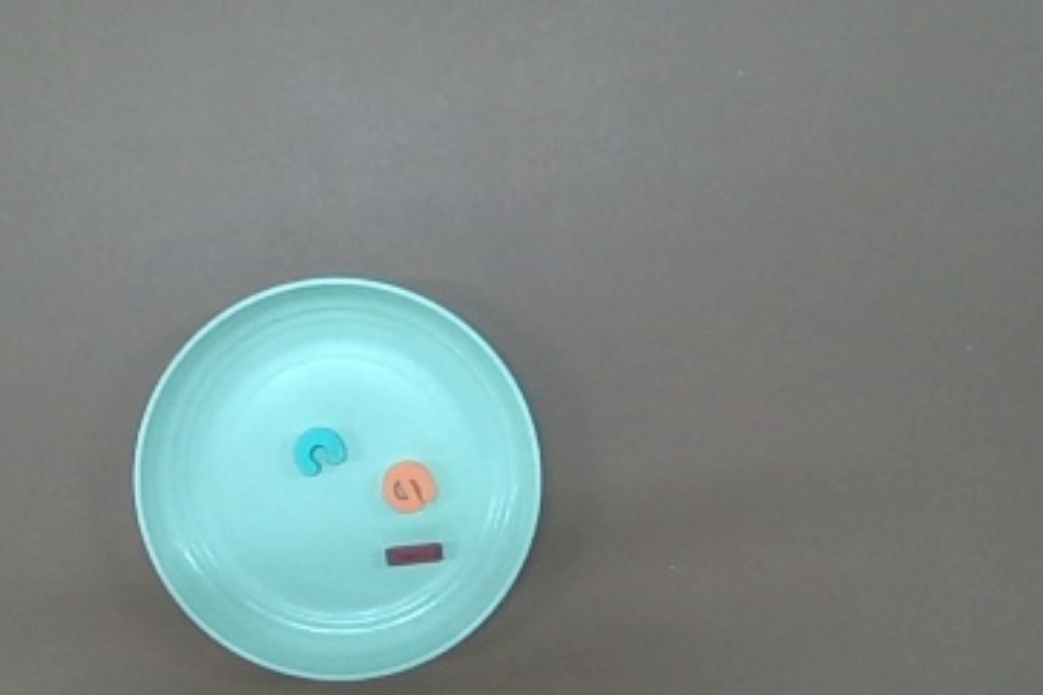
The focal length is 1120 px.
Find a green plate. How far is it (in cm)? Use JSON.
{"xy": [268, 535], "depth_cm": 55.9}
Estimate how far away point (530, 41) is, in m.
0.542
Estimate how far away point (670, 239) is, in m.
0.551
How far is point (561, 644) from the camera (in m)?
0.572
